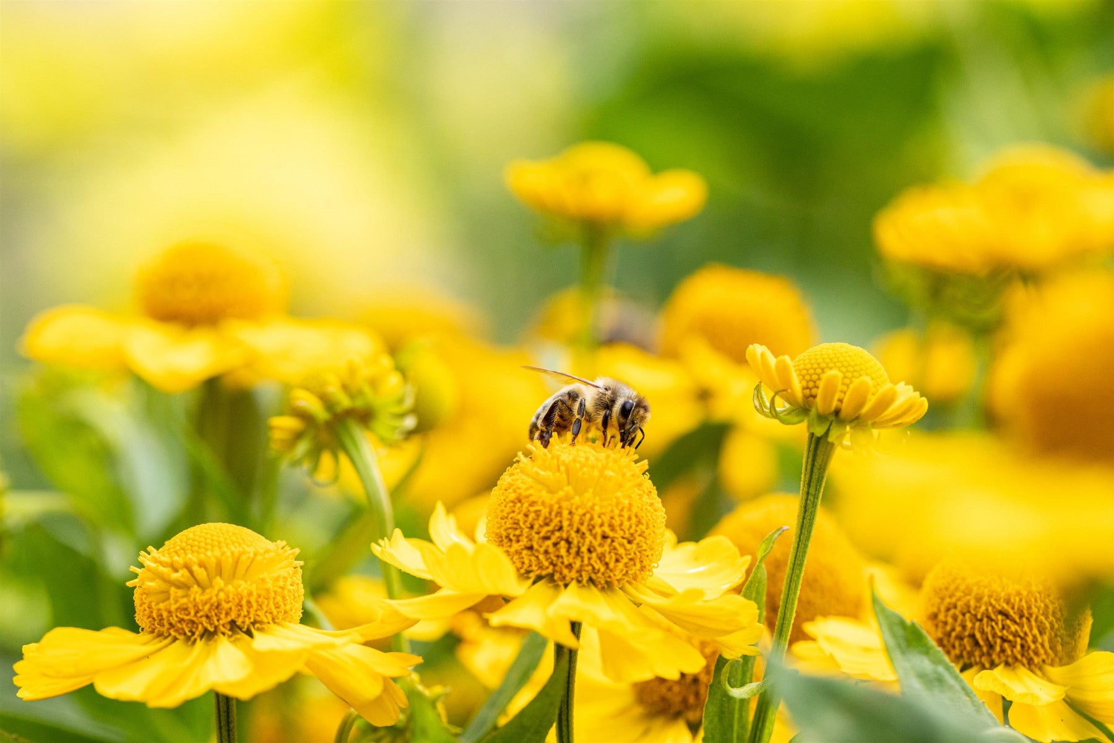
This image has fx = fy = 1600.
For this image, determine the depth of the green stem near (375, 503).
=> 18.5 cm
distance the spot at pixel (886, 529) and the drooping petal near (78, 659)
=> 8.1 cm
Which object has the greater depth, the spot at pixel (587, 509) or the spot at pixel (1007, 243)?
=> The spot at pixel (1007, 243)
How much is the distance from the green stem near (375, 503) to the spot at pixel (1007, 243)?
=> 11.2 cm
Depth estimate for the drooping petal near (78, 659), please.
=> 16.0 cm
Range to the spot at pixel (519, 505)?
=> 17.3 cm
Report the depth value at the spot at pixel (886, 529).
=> 15.7 cm
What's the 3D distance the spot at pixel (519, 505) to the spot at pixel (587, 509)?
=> 0.8 cm
